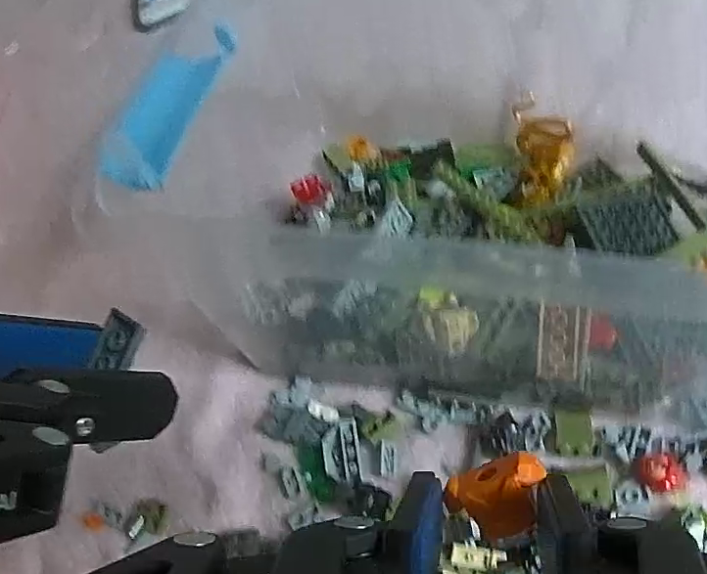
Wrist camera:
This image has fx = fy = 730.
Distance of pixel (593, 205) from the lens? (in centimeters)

That's 34.4 centimeters.

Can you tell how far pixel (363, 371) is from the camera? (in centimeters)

About 33.1 centimeters from the camera.

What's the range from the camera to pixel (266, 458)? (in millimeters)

Its depth is about 339 millimeters.

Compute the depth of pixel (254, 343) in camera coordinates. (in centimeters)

Looks like 33.6 centimeters.

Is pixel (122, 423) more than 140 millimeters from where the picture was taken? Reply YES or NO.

YES.

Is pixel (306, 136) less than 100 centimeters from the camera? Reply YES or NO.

YES.

